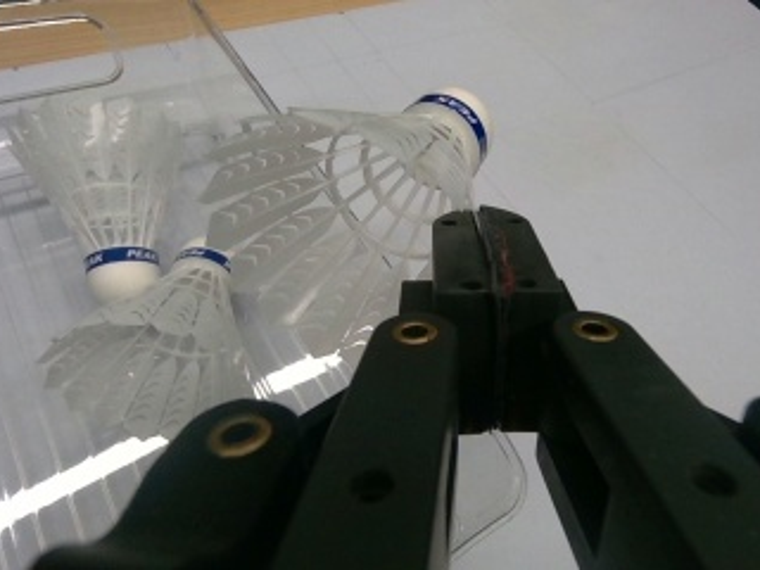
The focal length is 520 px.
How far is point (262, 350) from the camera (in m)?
0.22
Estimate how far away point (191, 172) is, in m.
0.27
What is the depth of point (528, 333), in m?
0.09
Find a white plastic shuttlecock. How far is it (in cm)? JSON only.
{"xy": [98, 148], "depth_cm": 20.0}
